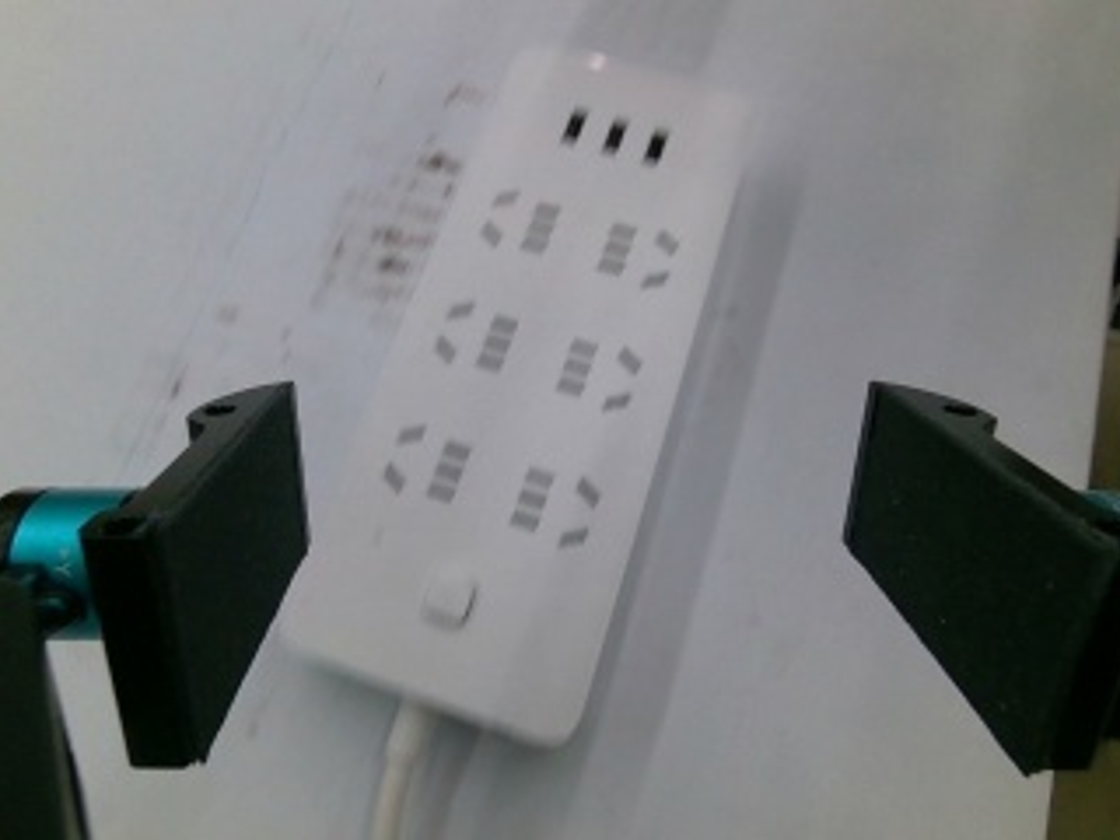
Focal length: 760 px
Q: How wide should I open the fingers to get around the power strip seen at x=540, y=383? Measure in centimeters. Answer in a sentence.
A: The physical width of the power strip seen at x=540, y=383 comes out to 8.4 centimeters.
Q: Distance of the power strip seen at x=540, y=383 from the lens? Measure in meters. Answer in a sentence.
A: The camera sees the power strip seen at x=540, y=383 at a depth of 0.226 meters.
